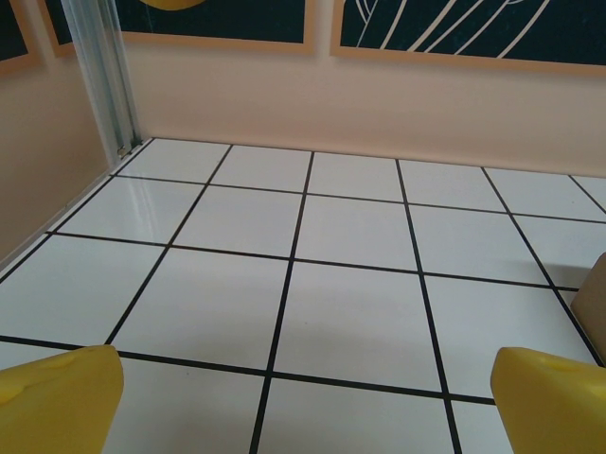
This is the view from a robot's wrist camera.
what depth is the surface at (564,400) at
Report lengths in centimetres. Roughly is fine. It's about 7 centimetres away.
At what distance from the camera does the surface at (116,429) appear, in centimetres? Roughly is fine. I'd say 18 centimetres.
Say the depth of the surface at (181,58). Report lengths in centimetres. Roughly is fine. It's 45 centimetres away.
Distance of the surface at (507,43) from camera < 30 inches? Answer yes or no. yes
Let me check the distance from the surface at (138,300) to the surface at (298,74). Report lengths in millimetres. Looks like 317 millimetres.
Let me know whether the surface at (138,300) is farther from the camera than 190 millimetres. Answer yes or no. yes
